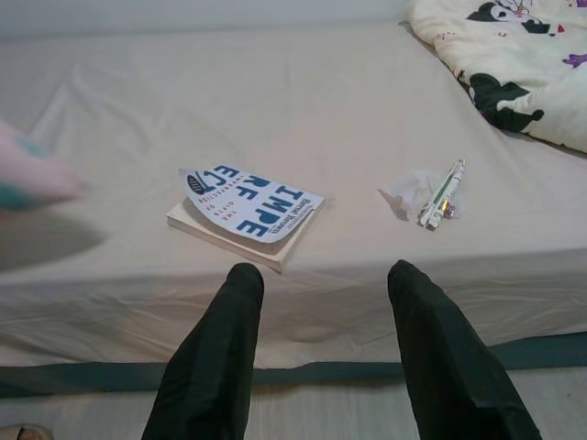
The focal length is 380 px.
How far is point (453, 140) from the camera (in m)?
0.657
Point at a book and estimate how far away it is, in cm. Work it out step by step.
Location: (253, 215)
Endpoints: (183, 185), (302, 235)
Size in the image = sqrt((302 - 183)^2 + (235 - 185)^2) = 129 px
Physical size ≈ 18.5 cm
Depth = focal length * physical size / size in the image = 380 * 18.5 / 129 = 54.5 cm
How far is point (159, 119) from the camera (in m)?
0.759
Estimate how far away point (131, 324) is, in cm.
57.1
